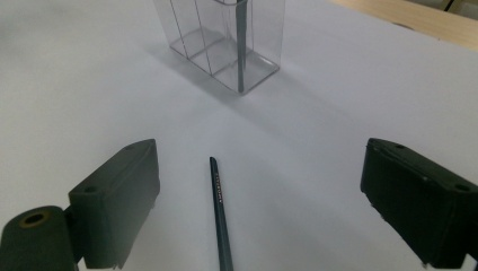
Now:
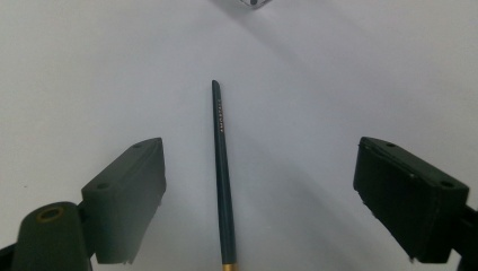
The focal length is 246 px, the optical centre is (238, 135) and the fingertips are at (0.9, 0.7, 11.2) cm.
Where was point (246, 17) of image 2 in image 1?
[235, 102]
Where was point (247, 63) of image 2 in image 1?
[238, 140]
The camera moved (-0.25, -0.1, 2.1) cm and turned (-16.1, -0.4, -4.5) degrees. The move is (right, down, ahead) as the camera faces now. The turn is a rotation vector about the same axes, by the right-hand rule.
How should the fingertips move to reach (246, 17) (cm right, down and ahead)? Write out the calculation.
Match in image 1: (235, 102)
Lens distortion: small, but the point shifts too little to triangulate reliably
Depth ≈ 18.6 cm
Right of the camera = (x − centre x) × depth ÷ focal length = (246 − 238) × 18.6 ÷ 246 = 0.6 cm
Down from the camera = (y − centre y) × depth ÷ focal length = (17 − 135) × 18.6 ÷ 246 = -8.9 cm
From the fingertips = (right, down, depth) − fingertips = (0.6, -8.9, 18.6) − (0.9, 0.7, 11.2) = (-0.3, -9.6, 7.4) cm
Between the fingers? no
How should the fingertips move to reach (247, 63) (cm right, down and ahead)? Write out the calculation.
Match in image 1: (238, 140)
Lens distortion: small
With the camera's turn undone = (238, 140) rotated by (16.1, 0.4, 4.5) degrees = (242, 70)
Disparity in y = 70 − 63 = 7 px, too small to triangulate
Depth ≈ 17.1 cm
Right of the camera = (x − centre x) × depth ÷ focal length = (247 − 238) × 17.1 ÷ 246 = 0.6 cm
Down from the camera = (y − centre y) × depth ÷ focal length = (63 − 135) × 17.1 ÷ 246 = -5.0 cm
From the fingertips = (right, down, depth) − fingertips = (0.6, -5.0, 17.1) − (0.9, 0.7, 11.2) = (-0.3, -5.7, 5.9) cm
Between the fingers? no
